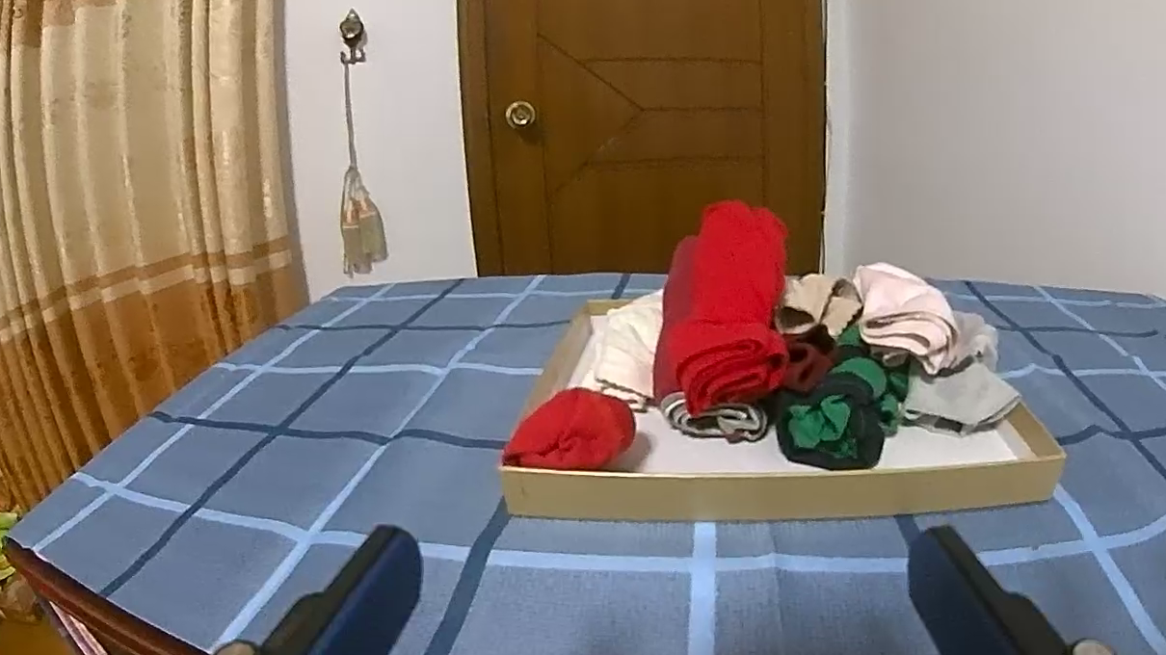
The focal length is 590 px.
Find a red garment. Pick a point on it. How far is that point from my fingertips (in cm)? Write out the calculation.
Where the fingertips would meet: at (661, 517), depth ≈ 13.1 cm
Red garment: at (580, 429), depth ≈ 27.5 cm
Ahead = object depth - fingertip depth = 27.5 - 13.1 = 14.4 cm
Right of the fingertips ≈ -3.8 cm
Down from the fingertips ≈ -0.4 cm
Distance = √(ahead² + right² + down²) = √(14.4² + (-3.8)² + (-0.4)²) = 14.9 cm
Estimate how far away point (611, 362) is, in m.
0.36
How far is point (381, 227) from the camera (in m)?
1.17
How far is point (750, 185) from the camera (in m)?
1.36
